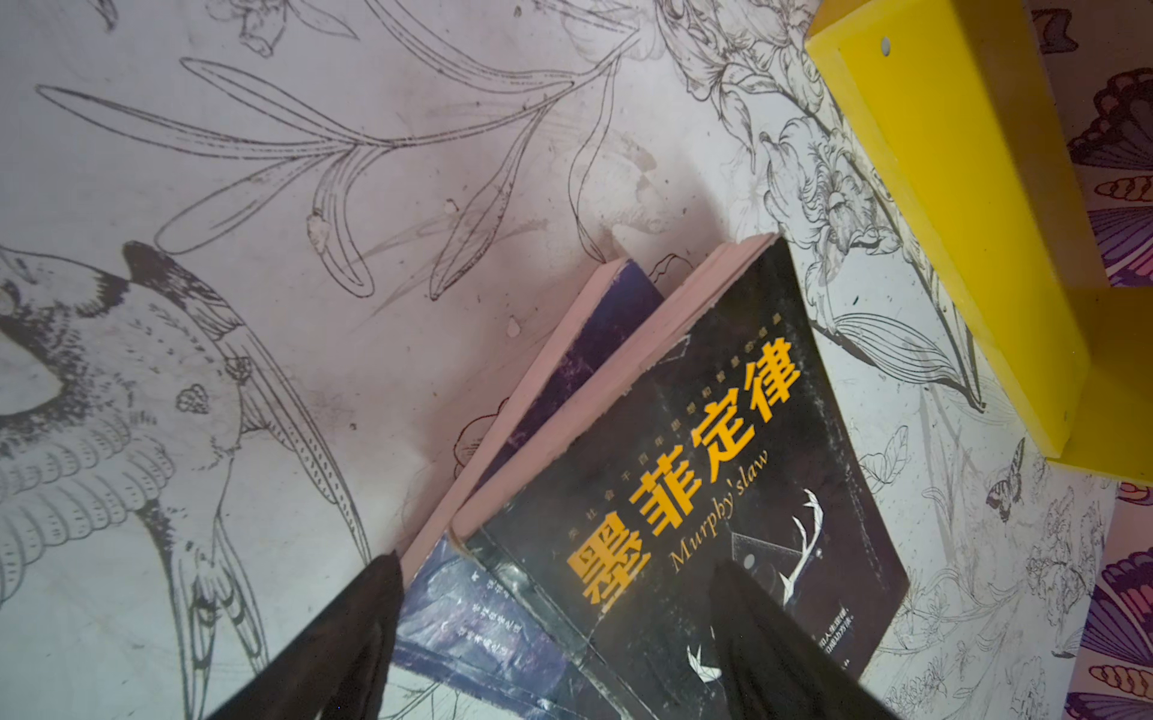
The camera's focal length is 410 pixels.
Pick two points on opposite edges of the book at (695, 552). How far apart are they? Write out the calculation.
True size ≈ 14.6 cm
Endpoints: (579, 669), (838, 411)
Size in pixels = √((838 − 579)² + (669 − 411)²) = 366 px
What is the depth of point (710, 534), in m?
0.157
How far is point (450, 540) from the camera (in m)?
0.118
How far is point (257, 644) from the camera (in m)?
0.120
